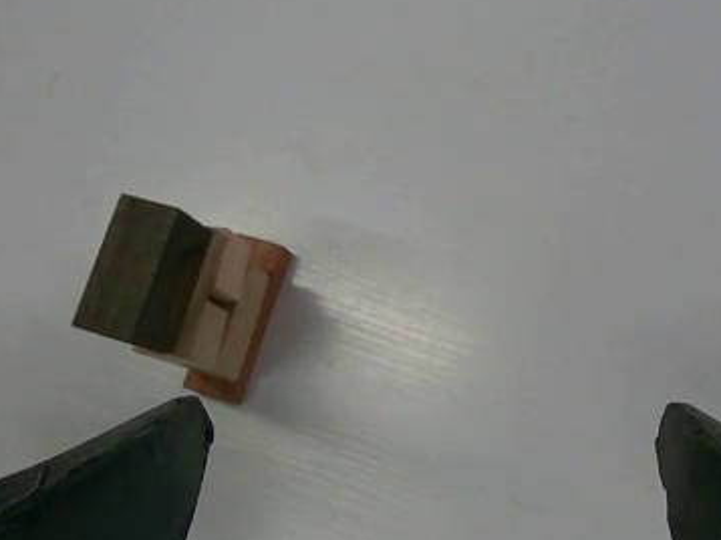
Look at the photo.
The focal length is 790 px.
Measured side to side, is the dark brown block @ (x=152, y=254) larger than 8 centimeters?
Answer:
No
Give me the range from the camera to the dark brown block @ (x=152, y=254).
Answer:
Around 32.6 centimeters
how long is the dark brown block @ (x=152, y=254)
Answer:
Around 5.8 centimeters
